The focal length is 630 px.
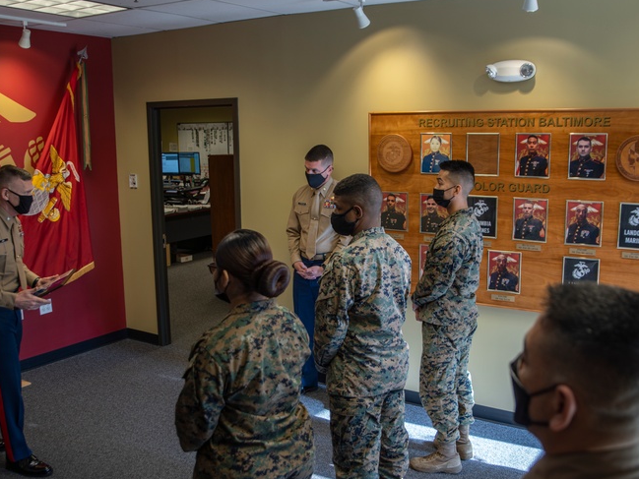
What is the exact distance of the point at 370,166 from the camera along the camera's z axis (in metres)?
4.44

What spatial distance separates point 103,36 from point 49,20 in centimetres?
91

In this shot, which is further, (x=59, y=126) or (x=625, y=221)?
(x=59, y=126)

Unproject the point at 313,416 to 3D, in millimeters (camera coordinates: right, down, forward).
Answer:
(-40, 1212, 4290)

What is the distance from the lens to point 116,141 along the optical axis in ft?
18.8

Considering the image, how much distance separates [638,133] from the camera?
354 cm

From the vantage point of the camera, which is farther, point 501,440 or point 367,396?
point 501,440

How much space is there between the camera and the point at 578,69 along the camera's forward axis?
12.1 ft

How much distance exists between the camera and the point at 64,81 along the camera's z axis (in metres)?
5.27

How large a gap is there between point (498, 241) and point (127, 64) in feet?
11.6

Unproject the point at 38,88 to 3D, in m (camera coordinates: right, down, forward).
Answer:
(-2.22, -1.19, 5.09)

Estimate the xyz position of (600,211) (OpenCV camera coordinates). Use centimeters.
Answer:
(164, -16, 372)

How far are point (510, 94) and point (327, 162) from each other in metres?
1.26

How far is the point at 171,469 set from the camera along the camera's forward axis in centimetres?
354

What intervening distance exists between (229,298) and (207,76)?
3527 millimetres

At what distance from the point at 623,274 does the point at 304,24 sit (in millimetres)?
2719

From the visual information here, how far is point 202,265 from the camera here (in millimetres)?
9083

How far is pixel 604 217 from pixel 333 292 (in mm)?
1993

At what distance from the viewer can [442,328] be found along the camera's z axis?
3376 mm

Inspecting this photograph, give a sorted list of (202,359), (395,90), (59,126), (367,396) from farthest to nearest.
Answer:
(59,126), (395,90), (367,396), (202,359)

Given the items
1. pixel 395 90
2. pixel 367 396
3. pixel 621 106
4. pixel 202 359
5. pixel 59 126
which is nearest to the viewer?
pixel 202 359

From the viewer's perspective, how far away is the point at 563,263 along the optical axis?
3848 mm
